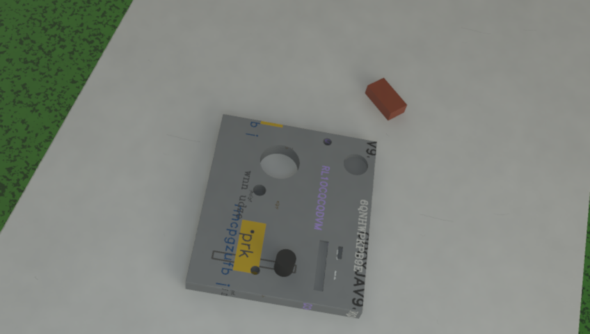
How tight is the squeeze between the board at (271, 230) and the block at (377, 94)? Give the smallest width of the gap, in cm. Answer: 4.7
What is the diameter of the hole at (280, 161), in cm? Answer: 4.4
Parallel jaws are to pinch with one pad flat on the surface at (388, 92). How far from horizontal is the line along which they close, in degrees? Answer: 90
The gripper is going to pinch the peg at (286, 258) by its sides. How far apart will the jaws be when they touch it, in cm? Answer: 2.0
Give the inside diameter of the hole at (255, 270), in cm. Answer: 1.0
